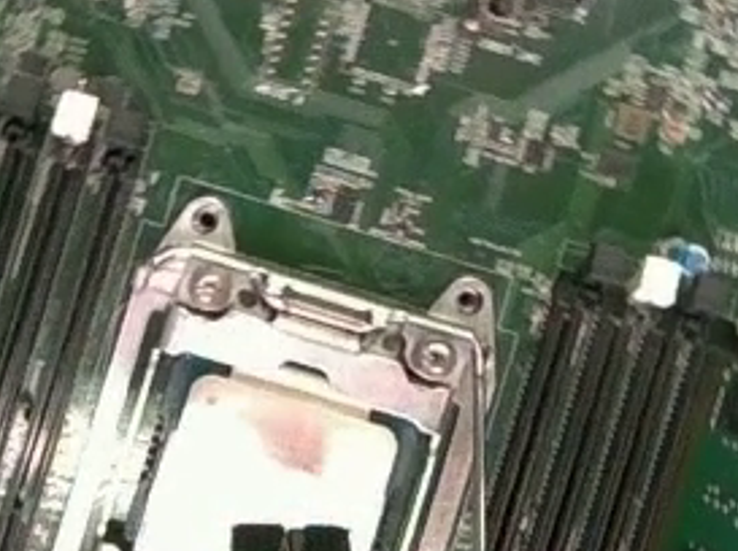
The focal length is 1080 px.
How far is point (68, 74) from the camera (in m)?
0.218
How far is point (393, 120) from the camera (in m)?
0.219
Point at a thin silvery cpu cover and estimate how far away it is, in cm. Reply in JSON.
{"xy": [304, 314], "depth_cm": 21.2}
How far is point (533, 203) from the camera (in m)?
0.218
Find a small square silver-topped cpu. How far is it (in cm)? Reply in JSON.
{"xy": [263, 447], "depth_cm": 21.0}
